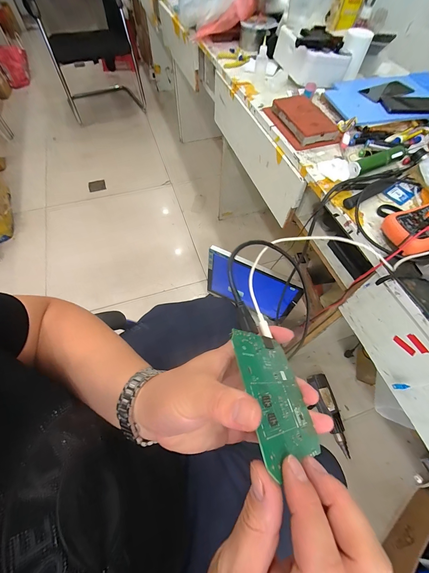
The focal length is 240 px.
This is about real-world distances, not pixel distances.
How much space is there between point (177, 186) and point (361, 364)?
5.107 feet

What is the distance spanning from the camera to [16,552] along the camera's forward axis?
0.16 metres

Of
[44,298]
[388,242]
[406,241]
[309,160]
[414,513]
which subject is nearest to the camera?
[44,298]

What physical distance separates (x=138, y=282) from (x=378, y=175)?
109.2 centimetres

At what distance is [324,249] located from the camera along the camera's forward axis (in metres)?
0.63

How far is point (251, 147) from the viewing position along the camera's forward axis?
0.77 metres

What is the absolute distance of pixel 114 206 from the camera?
1639 millimetres

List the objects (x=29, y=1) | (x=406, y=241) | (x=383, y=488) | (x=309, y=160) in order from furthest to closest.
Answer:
(x=29, y=1)
(x=383, y=488)
(x=309, y=160)
(x=406, y=241)

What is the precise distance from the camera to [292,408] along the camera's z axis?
0.20 m

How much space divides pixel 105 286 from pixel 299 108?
1.15 m

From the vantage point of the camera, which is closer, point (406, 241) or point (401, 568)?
point (406, 241)

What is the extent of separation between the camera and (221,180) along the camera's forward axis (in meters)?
1.32

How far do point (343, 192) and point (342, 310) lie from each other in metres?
0.27

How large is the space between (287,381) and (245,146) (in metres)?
0.82

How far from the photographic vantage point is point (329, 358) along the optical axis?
1.11 metres

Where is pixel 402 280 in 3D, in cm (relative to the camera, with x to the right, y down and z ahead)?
(31.9, -1.1, 40.1)

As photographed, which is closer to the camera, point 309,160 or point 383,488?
point 309,160

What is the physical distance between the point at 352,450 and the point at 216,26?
1787mm

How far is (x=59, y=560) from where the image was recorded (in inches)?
6.53

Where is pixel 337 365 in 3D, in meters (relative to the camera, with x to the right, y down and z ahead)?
(0.573, 0.366, 1.098)

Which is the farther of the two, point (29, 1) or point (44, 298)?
point (29, 1)

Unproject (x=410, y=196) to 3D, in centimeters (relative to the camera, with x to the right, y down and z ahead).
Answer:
(42.6, -19.6, 51.2)

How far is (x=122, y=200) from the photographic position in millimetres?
1640
